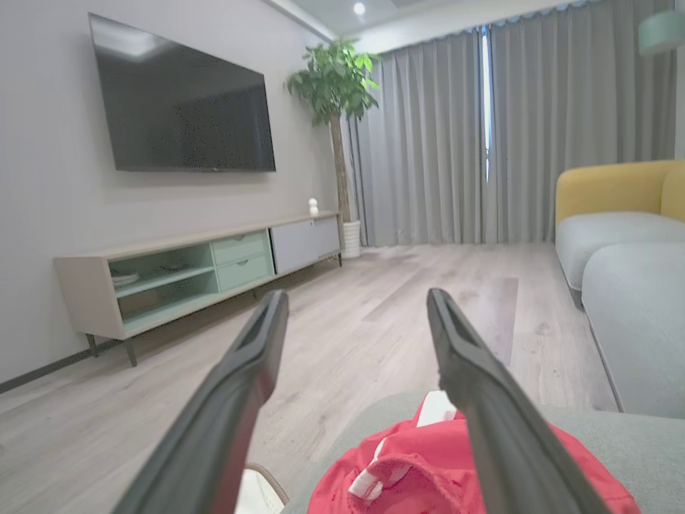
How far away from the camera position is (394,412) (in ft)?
1.468

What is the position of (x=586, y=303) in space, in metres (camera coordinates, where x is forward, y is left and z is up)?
(1.274, -0.931, -0.178)

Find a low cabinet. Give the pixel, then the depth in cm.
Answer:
(184, 271), 186.2 cm

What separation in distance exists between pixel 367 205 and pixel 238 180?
182.7 centimetres

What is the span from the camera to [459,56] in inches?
132.14

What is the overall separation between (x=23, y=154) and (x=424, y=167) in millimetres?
3185

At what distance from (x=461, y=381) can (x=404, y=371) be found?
124.6 cm

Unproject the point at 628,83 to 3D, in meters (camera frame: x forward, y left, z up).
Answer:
(2.794, -2.398, 1.462)

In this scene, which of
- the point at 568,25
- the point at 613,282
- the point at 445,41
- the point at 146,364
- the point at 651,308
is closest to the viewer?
the point at 651,308

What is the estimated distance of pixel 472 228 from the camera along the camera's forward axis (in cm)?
359.0

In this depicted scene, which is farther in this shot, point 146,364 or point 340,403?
point 146,364

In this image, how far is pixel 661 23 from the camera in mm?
2249

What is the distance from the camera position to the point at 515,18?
3.083m

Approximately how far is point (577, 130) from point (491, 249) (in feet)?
4.205

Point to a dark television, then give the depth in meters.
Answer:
(184,107), 2.082 meters

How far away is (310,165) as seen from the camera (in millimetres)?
3329

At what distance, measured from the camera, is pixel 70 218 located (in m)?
1.664

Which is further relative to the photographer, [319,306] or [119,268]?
[319,306]

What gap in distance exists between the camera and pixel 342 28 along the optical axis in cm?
354.9
